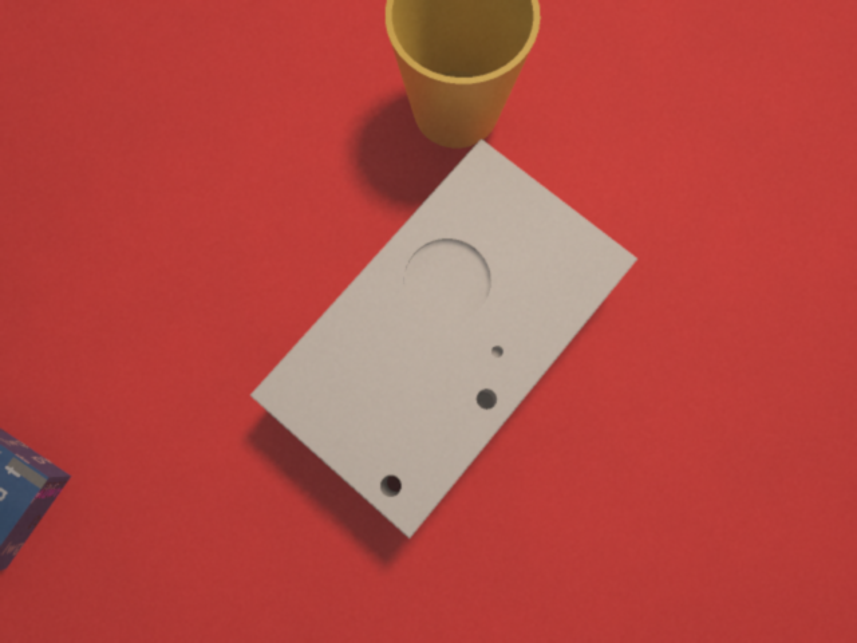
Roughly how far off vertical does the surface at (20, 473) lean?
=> 90°.
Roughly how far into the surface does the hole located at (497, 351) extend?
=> 0.5 centimeters.
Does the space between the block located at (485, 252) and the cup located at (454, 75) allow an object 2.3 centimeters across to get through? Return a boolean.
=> False
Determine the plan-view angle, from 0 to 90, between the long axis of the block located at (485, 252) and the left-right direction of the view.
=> 50°.
